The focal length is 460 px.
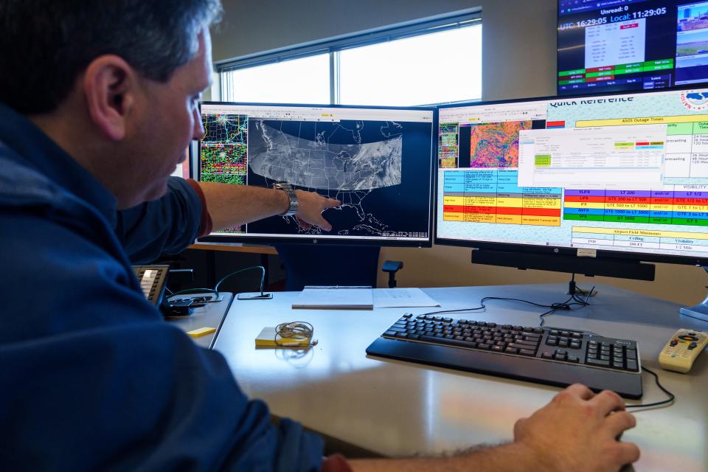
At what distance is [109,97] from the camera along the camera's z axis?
51cm

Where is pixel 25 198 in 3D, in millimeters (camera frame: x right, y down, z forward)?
(-273, -31, 382)

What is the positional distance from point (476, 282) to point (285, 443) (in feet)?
7.89

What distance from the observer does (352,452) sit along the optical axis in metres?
0.60

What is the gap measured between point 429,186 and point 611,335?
0.60m

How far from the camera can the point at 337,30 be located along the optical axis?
10.4 ft

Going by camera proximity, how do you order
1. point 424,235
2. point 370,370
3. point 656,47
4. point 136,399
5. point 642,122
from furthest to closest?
1. point 656,47
2. point 424,235
3. point 642,122
4. point 370,370
5. point 136,399

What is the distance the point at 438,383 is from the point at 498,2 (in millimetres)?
2425

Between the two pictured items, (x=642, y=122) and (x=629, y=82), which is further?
(x=629, y=82)

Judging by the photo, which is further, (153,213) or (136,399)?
(153,213)

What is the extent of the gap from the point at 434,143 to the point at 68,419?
1.15 metres

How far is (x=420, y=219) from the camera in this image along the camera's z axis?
1338mm

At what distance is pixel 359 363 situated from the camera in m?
0.85

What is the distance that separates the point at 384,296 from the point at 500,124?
1.93 ft

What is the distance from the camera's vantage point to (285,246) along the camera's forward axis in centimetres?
203

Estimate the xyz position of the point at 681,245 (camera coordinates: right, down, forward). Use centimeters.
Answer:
(74, 2, 104)

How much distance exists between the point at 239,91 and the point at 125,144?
12.2 ft

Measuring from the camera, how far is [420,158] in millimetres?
1331

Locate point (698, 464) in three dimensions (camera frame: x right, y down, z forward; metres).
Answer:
(0.40, 0.27, 0.54)

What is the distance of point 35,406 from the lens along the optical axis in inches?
13.2

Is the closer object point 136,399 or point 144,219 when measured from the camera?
point 136,399

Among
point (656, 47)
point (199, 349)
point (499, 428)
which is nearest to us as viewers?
point (199, 349)

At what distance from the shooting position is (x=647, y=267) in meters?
1.10
